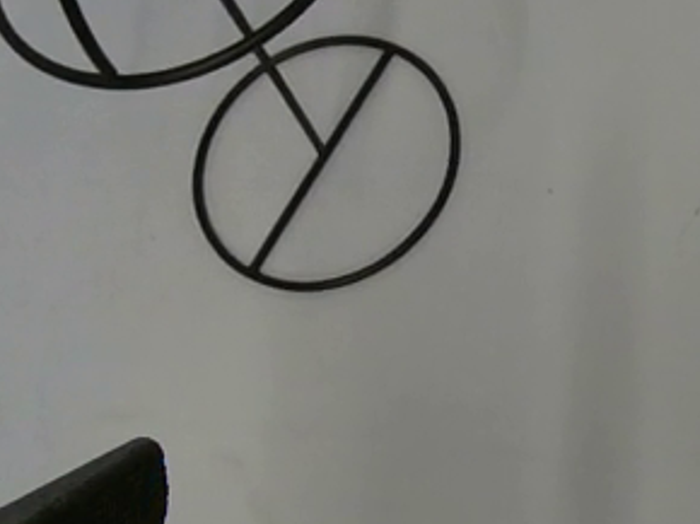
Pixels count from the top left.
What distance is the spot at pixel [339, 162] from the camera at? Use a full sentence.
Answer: The spot at pixel [339, 162] has a depth from the camera of 0.494 metres.
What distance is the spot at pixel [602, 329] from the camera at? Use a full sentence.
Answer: The spot at pixel [602, 329] has a depth from the camera of 0.413 metres.
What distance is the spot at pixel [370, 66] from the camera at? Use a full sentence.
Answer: The spot at pixel [370, 66] has a depth from the camera of 0.510 metres.
